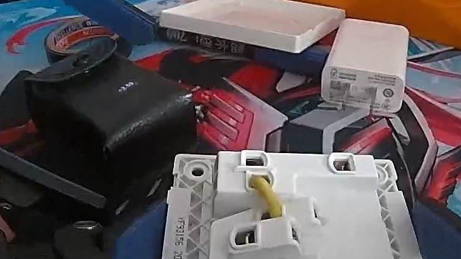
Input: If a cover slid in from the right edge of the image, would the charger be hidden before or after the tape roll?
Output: Before.
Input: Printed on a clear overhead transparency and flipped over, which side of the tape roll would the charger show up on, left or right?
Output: Left.
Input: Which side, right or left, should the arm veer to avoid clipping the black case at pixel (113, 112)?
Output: Right.
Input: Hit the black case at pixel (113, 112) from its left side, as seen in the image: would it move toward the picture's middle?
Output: Yes.
